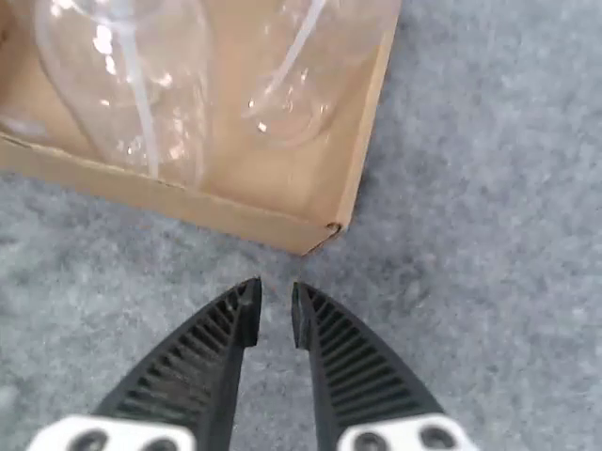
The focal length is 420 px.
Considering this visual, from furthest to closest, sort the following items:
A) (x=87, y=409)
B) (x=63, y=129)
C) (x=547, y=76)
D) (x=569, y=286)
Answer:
(x=547, y=76), (x=569, y=286), (x=63, y=129), (x=87, y=409)

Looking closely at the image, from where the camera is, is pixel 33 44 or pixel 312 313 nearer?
pixel 312 313

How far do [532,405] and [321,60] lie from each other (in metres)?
0.194

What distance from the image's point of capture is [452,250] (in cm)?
20.5

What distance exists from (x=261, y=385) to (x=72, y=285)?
3.27 inches

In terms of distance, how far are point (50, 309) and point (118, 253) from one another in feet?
0.102

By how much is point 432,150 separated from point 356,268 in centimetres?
7.9

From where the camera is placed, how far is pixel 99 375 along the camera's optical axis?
0.517 ft

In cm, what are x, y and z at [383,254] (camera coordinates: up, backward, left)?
(-1.3, -19.7, -3.4)

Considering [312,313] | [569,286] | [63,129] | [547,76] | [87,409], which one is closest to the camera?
[312,313]

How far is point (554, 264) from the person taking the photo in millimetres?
215

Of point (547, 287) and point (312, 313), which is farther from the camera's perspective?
point (547, 287)

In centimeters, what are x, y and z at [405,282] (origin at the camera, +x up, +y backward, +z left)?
(-2.6, -19.5, -4.4)

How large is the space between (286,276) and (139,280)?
0.060 m

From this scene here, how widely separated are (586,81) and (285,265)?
22.8cm

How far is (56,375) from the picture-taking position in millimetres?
154

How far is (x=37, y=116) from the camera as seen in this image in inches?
7.09

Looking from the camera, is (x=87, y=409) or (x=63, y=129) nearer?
(x=87, y=409)

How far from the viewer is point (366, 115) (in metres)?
0.158

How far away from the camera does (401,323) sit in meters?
0.190

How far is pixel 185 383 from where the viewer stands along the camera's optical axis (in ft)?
0.297

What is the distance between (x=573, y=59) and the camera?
270mm

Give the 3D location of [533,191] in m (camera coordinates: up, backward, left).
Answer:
(0.019, -0.225, -0.118)
